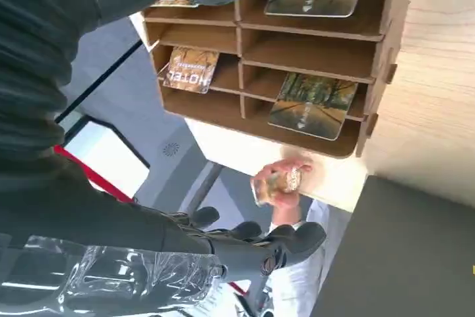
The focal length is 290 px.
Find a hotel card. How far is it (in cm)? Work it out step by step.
Position in the image: (190, 68)
Endpoints: (186, 90), (195, 49)
Size in the image = √((195 − 186)² + (90 − 49)²) = 42 px
Real size ≈ 3.7 cm
Distance from the camera = focal length × real size ÷ size in the image = 290 × 3.7 ÷ 42 = 25.5 cm
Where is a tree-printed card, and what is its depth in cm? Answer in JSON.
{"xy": [312, 104], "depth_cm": 19.9}
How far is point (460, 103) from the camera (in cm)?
27.4
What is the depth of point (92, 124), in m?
2.79
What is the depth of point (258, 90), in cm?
22.1
